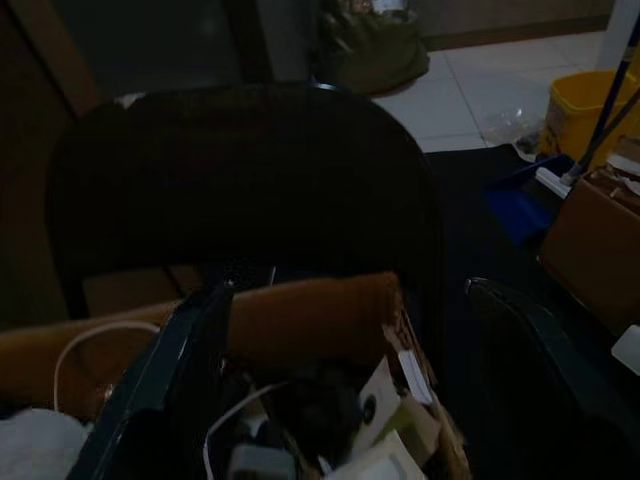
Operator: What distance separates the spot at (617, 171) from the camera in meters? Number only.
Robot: 0.785
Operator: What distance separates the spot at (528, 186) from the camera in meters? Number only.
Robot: 1.238
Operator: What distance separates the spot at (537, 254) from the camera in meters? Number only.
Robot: 1.068
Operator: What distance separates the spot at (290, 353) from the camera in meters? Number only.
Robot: 0.403
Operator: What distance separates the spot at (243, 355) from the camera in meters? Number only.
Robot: 0.405
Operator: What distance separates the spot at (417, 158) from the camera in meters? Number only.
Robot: 0.340
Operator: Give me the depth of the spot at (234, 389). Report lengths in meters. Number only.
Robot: 0.385
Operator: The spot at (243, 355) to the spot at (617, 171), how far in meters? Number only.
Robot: 0.787
